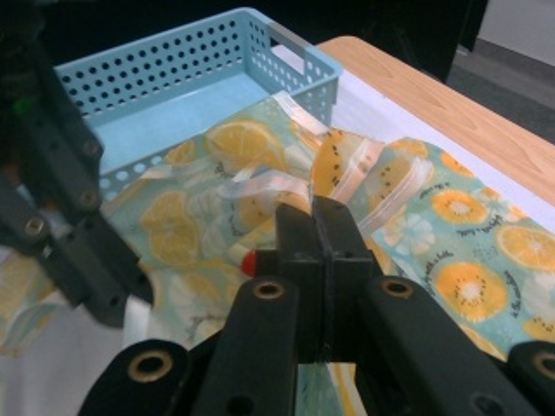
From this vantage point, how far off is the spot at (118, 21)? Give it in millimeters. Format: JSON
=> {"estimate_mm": 751}
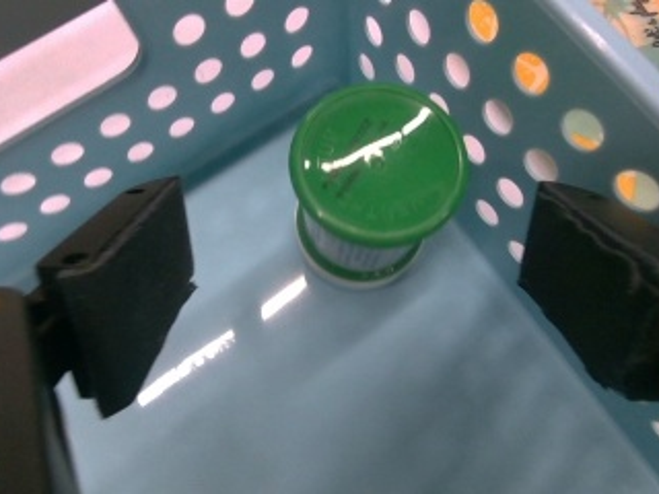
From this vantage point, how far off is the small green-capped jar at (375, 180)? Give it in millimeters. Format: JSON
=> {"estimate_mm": 98}
